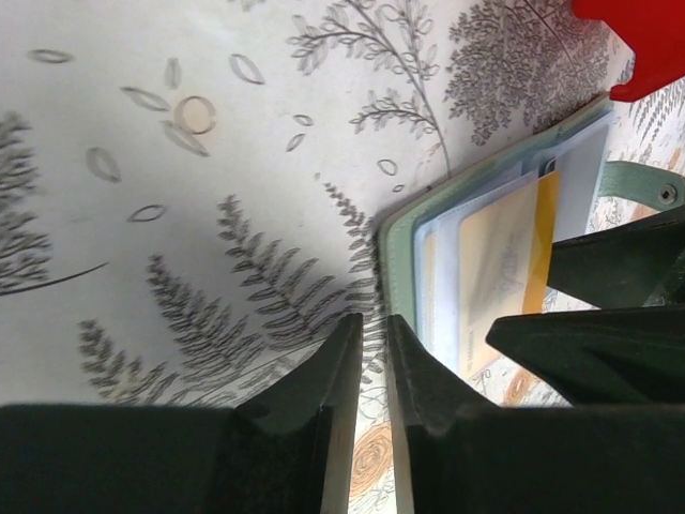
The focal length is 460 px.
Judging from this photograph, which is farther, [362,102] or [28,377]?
[362,102]

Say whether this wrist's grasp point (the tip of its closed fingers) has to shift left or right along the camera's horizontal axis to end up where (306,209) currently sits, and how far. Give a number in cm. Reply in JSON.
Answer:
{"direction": "left", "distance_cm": 2.0}

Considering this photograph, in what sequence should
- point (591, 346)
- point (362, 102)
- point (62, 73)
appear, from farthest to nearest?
point (591, 346)
point (362, 102)
point (62, 73)

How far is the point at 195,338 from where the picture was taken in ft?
0.370

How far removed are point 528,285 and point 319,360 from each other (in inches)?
5.08

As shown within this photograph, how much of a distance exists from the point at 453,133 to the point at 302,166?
6.0cm

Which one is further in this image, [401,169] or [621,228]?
[621,228]

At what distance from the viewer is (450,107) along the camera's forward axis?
0.141m

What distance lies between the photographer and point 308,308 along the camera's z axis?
134 millimetres

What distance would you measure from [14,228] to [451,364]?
0.156 meters

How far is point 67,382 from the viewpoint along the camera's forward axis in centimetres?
9.7

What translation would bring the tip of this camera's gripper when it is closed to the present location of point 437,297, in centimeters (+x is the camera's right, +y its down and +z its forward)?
(2.3, -0.6, 1.3)

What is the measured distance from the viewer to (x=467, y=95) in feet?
0.475

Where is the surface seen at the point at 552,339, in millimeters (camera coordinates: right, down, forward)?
(73, 29, 152)

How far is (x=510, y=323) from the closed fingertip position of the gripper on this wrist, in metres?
0.052

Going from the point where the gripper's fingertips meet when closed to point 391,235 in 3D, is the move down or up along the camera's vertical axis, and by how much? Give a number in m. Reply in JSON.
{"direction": "up", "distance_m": 0.027}

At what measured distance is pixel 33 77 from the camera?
7.5 centimetres

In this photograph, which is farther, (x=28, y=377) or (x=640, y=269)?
(x=640, y=269)

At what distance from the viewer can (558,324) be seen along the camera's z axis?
0.150 meters

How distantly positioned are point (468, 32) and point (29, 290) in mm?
127

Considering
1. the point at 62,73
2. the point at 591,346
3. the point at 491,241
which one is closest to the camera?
the point at 62,73

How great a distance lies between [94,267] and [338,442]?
0.186ft

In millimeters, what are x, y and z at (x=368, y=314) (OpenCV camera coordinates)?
(9, 19, 155)

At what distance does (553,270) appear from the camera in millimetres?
200

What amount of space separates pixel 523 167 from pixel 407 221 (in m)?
0.062

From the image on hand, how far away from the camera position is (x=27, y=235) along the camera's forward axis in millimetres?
82

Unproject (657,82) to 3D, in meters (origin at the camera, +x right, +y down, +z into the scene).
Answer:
(0.109, -0.060, 0.150)
